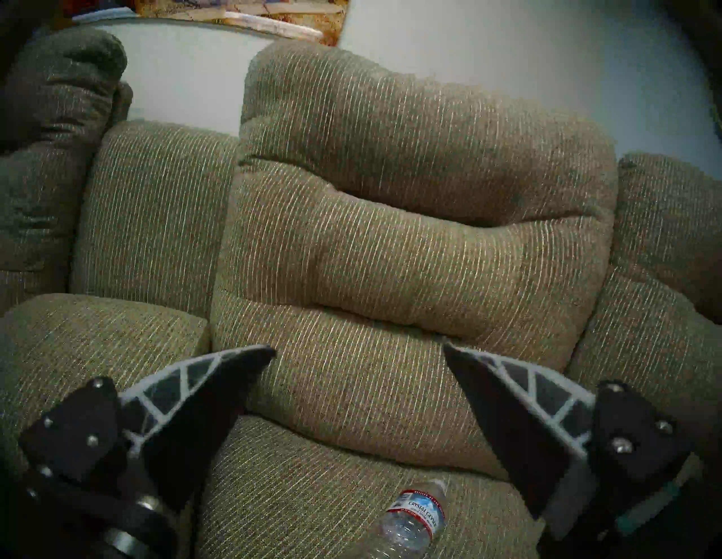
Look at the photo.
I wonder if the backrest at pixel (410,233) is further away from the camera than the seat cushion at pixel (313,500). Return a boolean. true
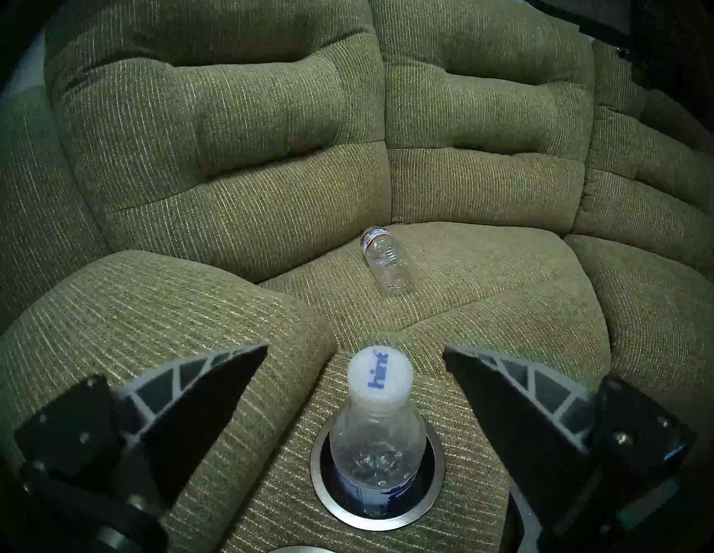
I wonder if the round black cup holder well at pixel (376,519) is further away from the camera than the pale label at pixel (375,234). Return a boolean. false
